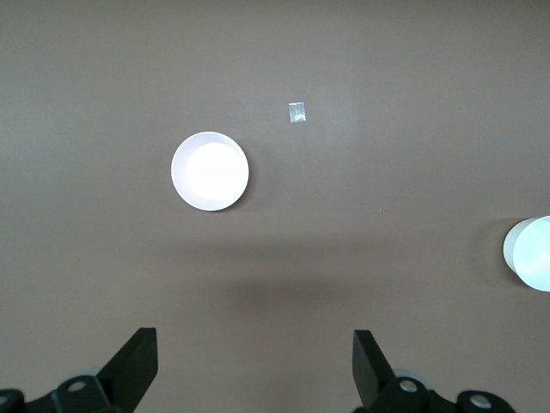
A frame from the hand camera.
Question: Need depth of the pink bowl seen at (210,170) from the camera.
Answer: 54.9 centimetres

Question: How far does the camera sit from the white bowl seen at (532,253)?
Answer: 53.0 centimetres

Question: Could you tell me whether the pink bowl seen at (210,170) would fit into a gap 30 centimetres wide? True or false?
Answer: true

